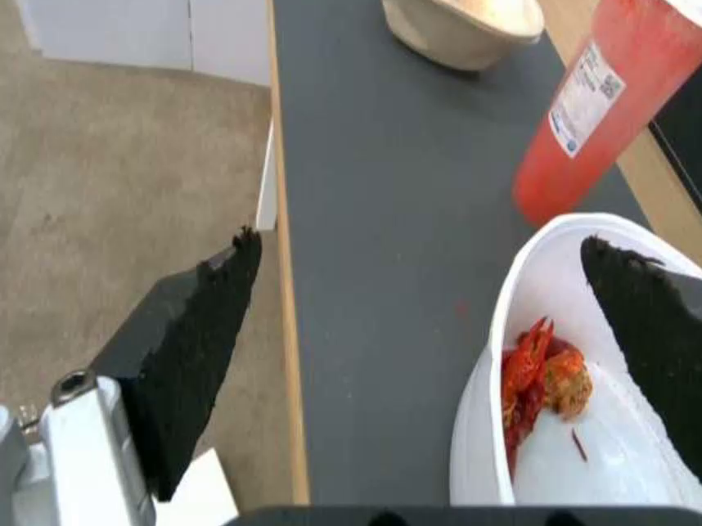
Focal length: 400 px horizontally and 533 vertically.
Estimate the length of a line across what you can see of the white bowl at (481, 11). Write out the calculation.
Real size ≈ 17.5 cm
Opposite edges: (384, 11), (541, 11)
Size in pixels = 541 - 384 = 157 px
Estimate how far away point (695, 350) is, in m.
0.084
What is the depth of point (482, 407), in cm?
18.7
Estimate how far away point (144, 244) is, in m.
1.002
